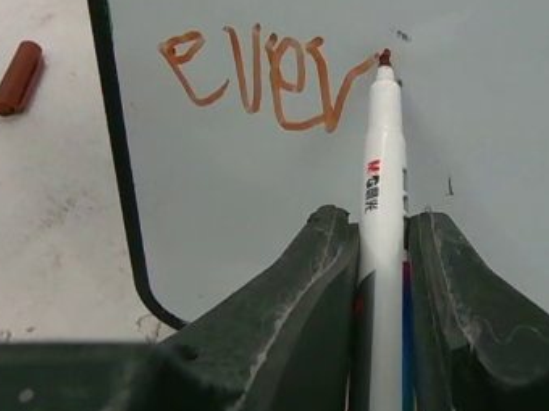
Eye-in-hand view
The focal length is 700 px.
Seen from the camera, the spot at (388,331) lies at a depth of 11.6 centimeters.
In this image, the depth of the spot at (212,278) is roughly 25.7 centimeters.
From the lens, the spot at (372,281) is about 12.4 centimeters away.
The camera is separated from the spot at (2,311) by 31.4 centimeters.
The scene depth at the spot at (441,327) is 8.1 centimeters.
